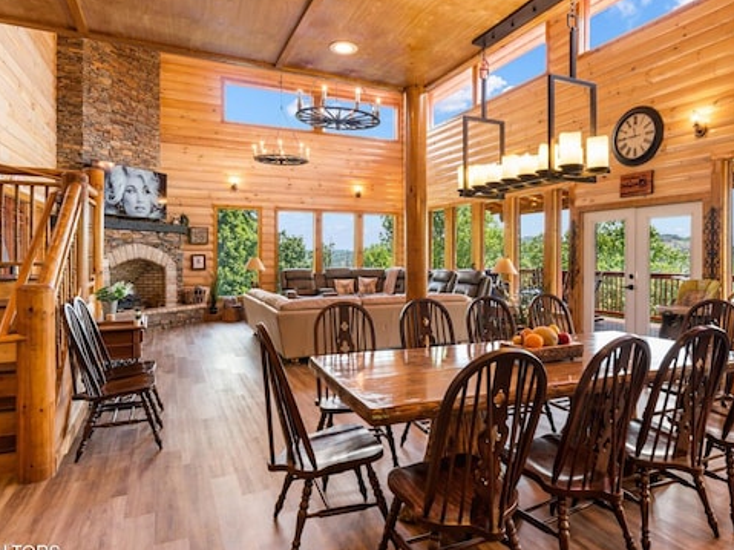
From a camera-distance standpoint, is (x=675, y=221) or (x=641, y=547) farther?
(x=675, y=221)

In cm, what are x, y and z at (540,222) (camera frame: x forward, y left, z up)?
(753, -286, 86)

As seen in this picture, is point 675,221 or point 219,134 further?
point 219,134

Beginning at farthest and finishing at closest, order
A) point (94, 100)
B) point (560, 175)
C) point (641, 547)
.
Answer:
point (94, 100) → point (560, 175) → point (641, 547)

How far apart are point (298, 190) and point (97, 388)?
8.28 meters

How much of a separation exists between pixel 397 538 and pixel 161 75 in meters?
10.6

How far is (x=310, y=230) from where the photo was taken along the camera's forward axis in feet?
37.3

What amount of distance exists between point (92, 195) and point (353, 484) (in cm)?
406

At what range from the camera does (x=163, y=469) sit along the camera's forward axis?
311cm

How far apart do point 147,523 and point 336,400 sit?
1.10 meters

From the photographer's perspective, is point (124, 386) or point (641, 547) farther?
point (124, 386)

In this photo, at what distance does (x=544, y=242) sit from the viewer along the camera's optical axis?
23.8ft

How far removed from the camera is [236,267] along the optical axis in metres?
10.7

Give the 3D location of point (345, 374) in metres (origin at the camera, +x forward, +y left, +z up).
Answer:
(2.37, 0.10, -0.49)

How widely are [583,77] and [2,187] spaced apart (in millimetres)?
7003

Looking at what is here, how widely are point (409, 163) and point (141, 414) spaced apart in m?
3.06

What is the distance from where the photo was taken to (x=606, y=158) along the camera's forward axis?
3.07 m

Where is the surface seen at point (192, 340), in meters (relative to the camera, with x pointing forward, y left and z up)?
(7.66, 2.67, -1.00)

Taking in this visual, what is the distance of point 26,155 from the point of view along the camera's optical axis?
6.39 metres

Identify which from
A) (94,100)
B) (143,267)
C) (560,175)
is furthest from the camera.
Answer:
(143,267)

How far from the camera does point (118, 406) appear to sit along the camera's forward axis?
3521 mm

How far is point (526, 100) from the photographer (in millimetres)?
7611

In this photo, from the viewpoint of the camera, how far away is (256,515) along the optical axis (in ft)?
8.30
